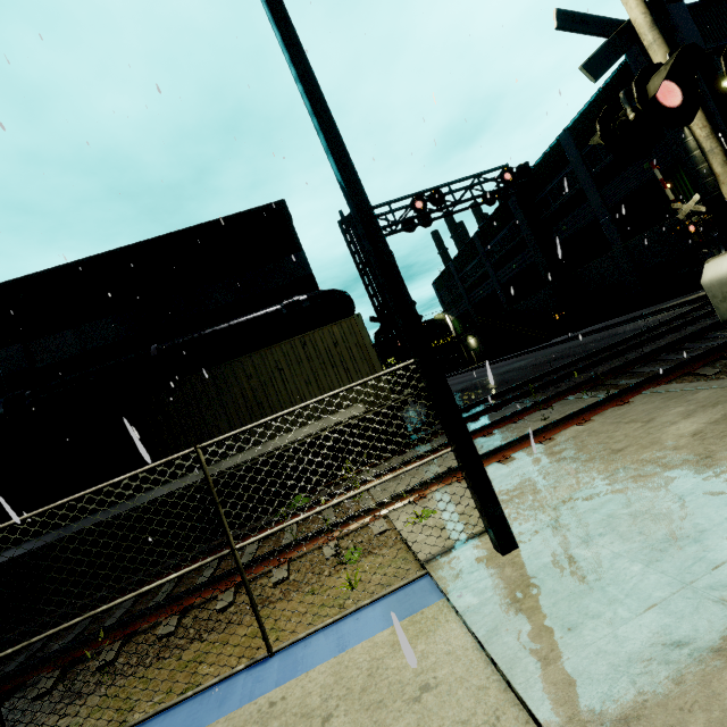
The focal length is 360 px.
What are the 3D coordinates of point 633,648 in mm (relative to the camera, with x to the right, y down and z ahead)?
(1472, 1553, 1983)

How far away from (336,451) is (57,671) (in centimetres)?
629

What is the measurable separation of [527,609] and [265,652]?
2.64 metres

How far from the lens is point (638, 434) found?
188 inches

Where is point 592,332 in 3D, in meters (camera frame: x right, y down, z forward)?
(17.04, -2.33, 27.06)

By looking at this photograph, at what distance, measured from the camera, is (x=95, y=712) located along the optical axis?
3787mm

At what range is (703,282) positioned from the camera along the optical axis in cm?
402

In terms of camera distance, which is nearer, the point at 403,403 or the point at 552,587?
the point at 552,587

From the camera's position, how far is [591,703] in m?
1.79

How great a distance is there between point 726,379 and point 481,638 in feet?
18.6

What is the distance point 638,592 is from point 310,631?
2.76 metres

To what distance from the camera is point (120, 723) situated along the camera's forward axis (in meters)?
3.21

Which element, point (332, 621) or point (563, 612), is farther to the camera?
point (332, 621)

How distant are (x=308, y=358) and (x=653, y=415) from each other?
7.58m

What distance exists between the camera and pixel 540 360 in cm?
2334

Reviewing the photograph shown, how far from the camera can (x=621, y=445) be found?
4645 mm

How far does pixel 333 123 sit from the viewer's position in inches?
147

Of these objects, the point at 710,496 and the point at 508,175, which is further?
the point at 508,175

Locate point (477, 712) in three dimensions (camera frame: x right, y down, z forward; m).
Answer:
(0.66, 2.01, 2.09)

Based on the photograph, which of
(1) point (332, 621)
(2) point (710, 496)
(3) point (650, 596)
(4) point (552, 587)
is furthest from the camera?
(1) point (332, 621)

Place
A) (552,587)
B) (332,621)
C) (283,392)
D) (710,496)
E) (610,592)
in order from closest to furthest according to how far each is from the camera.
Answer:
1. (610,592)
2. (552,587)
3. (710,496)
4. (332,621)
5. (283,392)

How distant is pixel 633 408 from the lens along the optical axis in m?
5.90

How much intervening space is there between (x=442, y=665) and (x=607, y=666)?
1.06m
